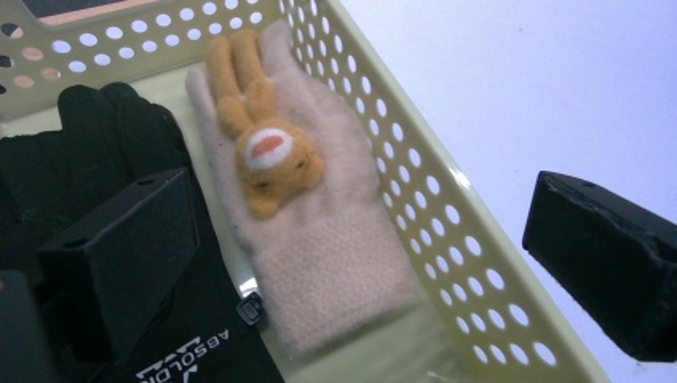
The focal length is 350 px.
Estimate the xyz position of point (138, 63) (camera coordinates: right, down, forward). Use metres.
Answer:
(-0.133, -0.086, 0.230)

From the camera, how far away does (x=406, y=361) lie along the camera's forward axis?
17.8cm

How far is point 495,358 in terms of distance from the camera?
0.152 meters

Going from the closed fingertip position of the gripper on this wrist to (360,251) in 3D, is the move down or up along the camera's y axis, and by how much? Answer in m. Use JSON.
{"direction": "down", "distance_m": 0.022}

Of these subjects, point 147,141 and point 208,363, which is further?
point 147,141

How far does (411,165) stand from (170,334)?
0.133 meters

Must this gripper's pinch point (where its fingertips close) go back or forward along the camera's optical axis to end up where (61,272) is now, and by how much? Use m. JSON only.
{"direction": "back", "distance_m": 0.054}

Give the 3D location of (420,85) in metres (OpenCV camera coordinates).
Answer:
(0.064, -0.080, 0.263)

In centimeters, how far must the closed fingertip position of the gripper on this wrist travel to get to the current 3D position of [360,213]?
5.5

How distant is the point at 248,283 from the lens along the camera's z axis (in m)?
0.184

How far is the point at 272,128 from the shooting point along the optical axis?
164 mm

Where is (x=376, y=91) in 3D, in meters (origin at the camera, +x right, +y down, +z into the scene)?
(0.019, -0.047, 0.164)

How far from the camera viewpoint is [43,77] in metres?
0.213

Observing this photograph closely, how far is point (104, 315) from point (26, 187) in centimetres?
15.2

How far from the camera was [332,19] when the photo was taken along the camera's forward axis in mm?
176

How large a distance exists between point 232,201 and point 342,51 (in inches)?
3.78

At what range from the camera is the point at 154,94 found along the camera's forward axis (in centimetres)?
23.1

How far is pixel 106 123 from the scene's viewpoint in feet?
0.632

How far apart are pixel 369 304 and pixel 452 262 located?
0.042 meters

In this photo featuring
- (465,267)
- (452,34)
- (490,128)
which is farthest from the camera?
(452,34)

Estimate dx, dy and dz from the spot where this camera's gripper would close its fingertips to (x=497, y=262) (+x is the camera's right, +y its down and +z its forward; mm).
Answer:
(50, 20, 17)

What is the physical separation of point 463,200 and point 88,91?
221mm

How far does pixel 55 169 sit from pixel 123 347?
0.151 meters

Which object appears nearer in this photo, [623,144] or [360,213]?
[360,213]

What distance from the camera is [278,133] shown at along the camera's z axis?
0.162 metres

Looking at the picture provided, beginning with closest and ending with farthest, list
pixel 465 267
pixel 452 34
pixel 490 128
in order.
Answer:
pixel 465 267
pixel 490 128
pixel 452 34

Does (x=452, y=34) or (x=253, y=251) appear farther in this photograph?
(x=452, y=34)
